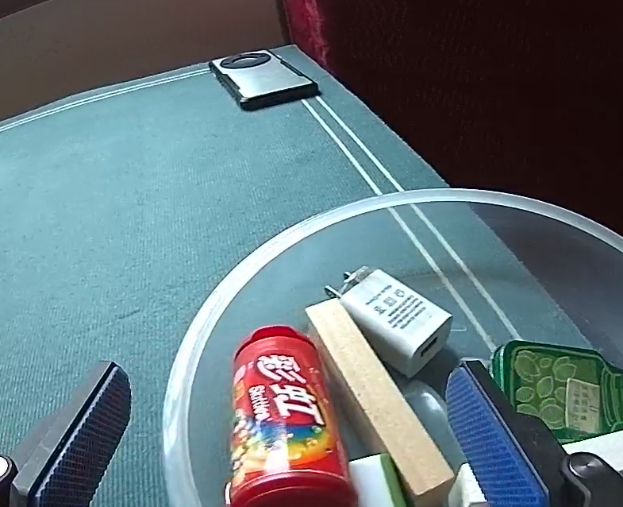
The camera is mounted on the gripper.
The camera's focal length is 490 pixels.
Is the surface at (400, 71) less than 100 cm away from where the picture was taken?
a. No
b. Yes
b
Estimate the real-world distance between the white charger at pixel (396, 319) and the wooden bar at pixel (376, 407).
a. 4.7 cm
b. 2.6 cm
a
Is the wooden bar at pixel (376, 407) or the dark phone-like slab at pixel (261, 81) the nearer one?
a. the dark phone-like slab
b. the wooden bar
b
